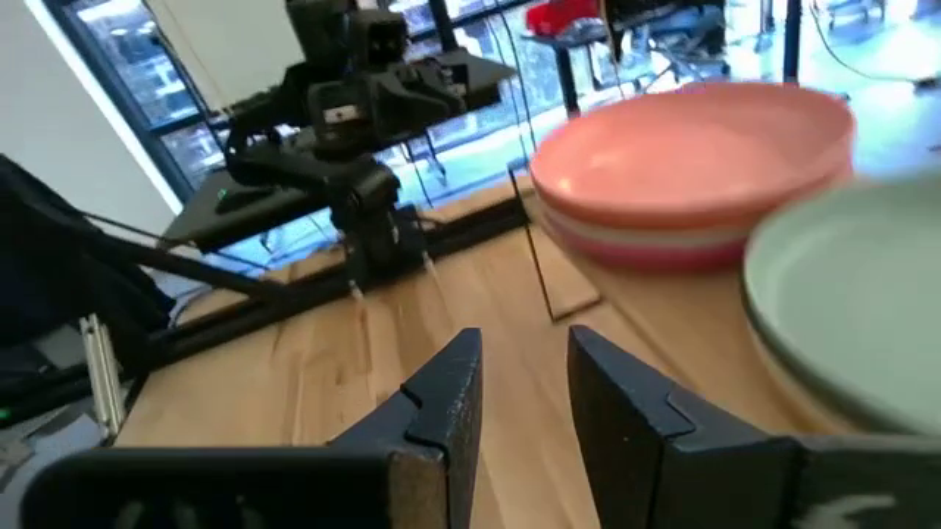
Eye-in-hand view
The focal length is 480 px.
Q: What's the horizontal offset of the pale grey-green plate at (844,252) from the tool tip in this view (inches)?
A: 6.5 right
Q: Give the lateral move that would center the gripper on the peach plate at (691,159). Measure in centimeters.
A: 15.0 right
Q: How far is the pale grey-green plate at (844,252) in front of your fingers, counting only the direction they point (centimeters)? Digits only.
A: 11.8
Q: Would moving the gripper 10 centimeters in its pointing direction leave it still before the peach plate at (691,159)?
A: yes
